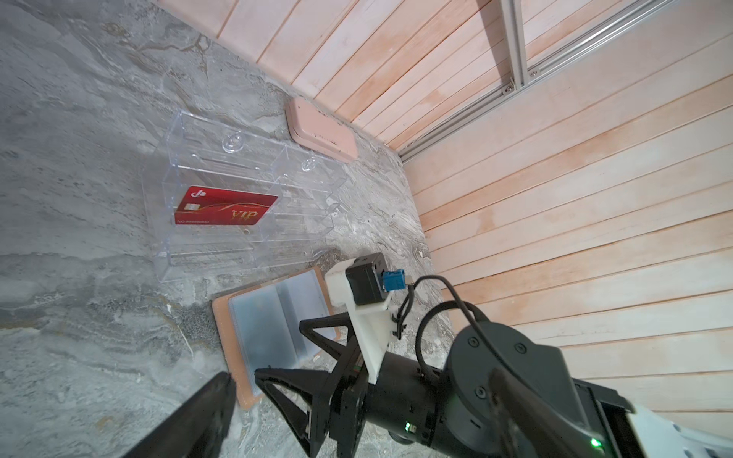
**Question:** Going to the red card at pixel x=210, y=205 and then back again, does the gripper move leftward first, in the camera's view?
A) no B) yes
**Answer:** B

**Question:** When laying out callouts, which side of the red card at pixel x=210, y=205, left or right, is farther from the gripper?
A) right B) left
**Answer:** B

